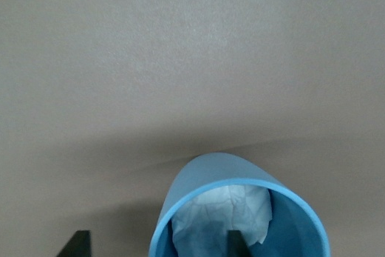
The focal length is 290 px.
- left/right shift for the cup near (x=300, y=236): right by 8 cm
